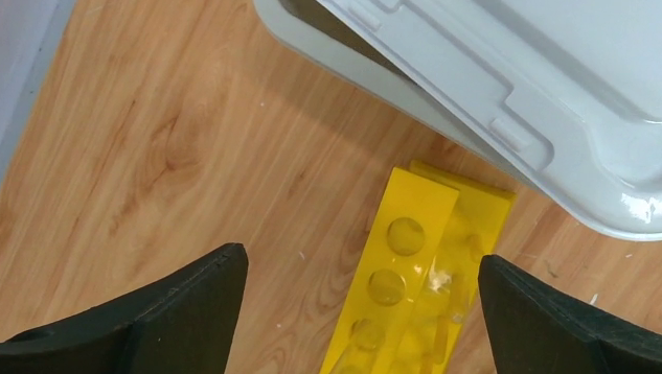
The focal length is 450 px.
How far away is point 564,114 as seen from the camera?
0.156 meters

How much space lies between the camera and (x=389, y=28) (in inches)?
6.80

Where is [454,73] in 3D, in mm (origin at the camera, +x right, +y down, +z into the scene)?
(46, -42, 166)

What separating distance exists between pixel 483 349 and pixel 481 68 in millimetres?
241

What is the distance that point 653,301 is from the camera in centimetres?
29.0

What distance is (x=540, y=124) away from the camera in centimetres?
15.9

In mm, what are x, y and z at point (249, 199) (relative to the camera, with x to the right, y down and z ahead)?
(-67, 10, 378)

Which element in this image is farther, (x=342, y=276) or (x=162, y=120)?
(x=162, y=120)

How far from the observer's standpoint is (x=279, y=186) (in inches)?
14.53

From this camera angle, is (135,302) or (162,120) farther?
(162,120)

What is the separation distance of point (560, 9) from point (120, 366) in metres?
0.160

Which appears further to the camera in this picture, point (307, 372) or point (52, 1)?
point (52, 1)

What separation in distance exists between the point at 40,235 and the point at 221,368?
0.400 m

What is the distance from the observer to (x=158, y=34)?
15.51 inches

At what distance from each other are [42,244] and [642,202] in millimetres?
486

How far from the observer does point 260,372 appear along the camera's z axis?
38.4 cm

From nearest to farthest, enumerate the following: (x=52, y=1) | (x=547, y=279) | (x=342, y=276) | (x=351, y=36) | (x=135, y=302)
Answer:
(x=135, y=302)
(x=351, y=36)
(x=547, y=279)
(x=342, y=276)
(x=52, y=1)

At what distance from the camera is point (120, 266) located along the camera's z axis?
0.420 metres

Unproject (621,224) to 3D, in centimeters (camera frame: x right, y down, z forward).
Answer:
(10.3, 1.3, 15.2)

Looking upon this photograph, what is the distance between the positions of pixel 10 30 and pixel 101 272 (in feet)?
0.736

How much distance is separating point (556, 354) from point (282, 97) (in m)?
0.309

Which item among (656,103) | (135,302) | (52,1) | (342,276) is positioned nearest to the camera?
(135,302)

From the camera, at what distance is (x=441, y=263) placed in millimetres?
315
